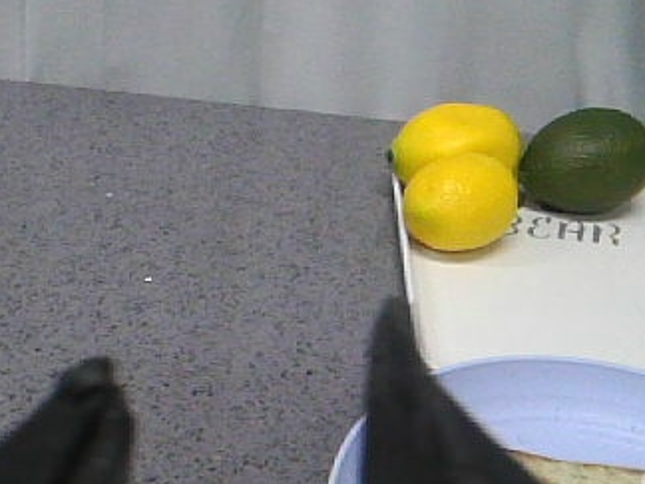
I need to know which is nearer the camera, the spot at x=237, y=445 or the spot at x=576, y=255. the spot at x=237, y=445
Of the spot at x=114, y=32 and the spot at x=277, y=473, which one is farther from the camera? the spot at x=114, y=32
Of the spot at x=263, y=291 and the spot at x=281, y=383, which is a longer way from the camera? the spot at x=263, y=291
